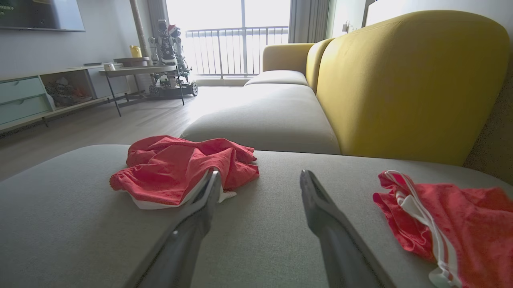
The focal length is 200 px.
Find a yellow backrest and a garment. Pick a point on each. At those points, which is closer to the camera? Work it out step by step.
Yellow backrest: at (412, 72), depth ≈ 44.4 cm
Garment: at (170, 161), depth ≈ 36.1 cm
Depths: 36.1 < 44.4
Closer: garment
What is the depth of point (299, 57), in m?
2.42
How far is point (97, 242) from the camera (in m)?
0.24
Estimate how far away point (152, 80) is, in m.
2.85
